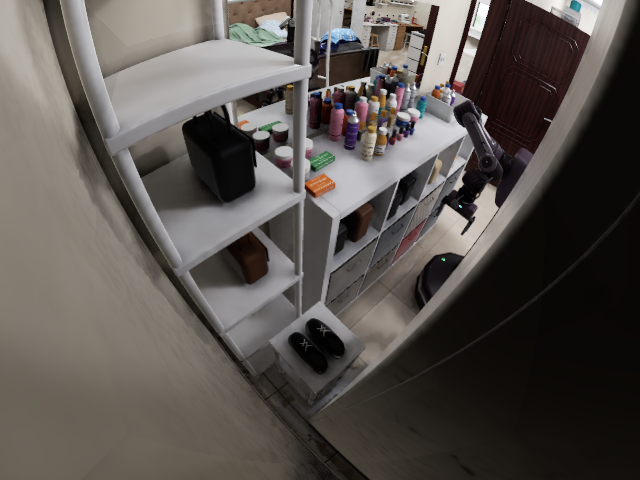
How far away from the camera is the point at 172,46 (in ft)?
1.777

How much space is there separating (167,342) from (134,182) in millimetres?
238

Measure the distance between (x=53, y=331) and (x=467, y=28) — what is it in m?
2.240

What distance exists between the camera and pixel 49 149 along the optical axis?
17.3 cm

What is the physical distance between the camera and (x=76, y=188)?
0.236 meters

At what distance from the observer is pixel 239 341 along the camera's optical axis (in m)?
1.230

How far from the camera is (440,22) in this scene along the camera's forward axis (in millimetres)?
1188

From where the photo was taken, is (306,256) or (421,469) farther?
(306,256)

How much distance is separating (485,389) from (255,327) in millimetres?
1299

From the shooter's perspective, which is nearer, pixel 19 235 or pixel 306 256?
pixel 19 235

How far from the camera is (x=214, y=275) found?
3.233 ft

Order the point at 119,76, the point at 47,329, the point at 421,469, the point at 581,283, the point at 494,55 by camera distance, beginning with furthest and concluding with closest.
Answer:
the point at 494,55 → the point at 119,76 → the point at 421,469 → the point at 47,329 → the point at 581,283

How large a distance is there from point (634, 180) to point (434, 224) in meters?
2.564

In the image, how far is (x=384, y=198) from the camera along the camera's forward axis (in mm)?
1209

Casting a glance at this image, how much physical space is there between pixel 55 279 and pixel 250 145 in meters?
0.531

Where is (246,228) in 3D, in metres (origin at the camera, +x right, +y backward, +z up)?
(-0.165, -0.628, 0.026)

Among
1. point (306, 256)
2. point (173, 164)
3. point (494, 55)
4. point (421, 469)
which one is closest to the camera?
point (421, 469)

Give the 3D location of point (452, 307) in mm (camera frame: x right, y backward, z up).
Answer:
(41, -80, -21)

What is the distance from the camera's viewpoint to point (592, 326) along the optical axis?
42 millimetres

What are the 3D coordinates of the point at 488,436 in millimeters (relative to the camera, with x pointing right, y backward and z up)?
(81, -98, -95)

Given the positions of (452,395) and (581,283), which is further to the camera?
(452,395)

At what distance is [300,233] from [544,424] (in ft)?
2.540

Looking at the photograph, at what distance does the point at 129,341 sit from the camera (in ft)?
0.553
